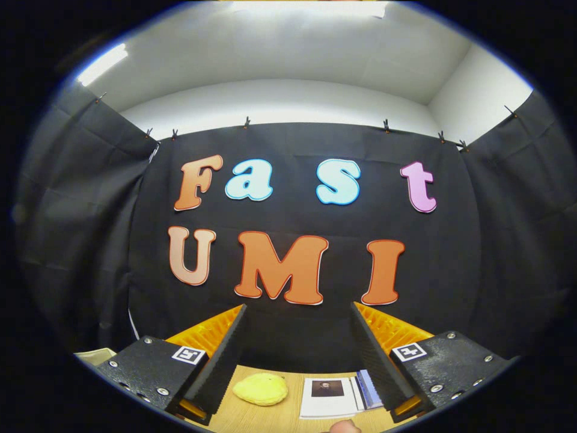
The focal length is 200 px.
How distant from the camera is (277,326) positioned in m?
0.65

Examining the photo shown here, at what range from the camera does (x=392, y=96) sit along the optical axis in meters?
1.70

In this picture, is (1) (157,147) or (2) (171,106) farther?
(2) (171,106)

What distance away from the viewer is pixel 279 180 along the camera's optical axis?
89.4 cm

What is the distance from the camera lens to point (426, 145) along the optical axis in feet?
2.99

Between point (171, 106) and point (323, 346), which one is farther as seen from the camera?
point (171, 106)

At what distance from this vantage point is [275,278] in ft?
2.37

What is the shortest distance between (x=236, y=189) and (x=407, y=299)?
0.94 m

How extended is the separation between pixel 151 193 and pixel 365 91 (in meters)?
2.40

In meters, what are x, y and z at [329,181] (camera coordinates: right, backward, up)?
(0.180, -0.859, 0.179)

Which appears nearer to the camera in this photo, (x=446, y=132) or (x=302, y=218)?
(x=302, y=218)

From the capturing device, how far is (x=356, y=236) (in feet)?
2.47

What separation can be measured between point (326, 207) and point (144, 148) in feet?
4.26

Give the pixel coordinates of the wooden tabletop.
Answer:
(270, 418)

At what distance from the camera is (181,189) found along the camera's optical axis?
96.8 centimetres

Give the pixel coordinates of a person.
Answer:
(344,427)

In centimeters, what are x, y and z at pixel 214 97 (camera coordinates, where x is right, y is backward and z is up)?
(-85.9, -174.4, 155.6)

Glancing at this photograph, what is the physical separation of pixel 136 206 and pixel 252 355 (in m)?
1.12

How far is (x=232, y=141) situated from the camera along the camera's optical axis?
104.7cm

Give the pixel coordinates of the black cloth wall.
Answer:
[300, 150]
